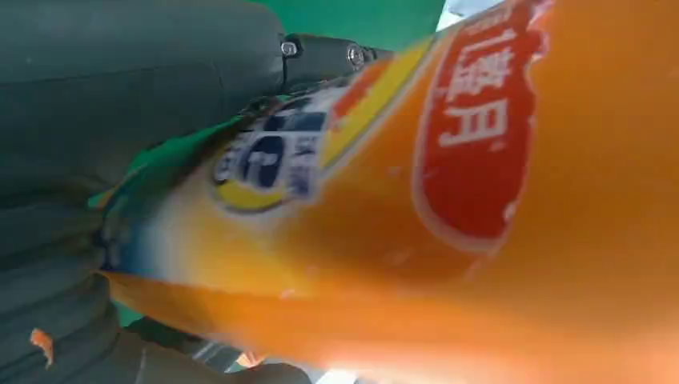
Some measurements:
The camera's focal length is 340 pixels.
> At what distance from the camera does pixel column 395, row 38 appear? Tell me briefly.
Around 576 mm.
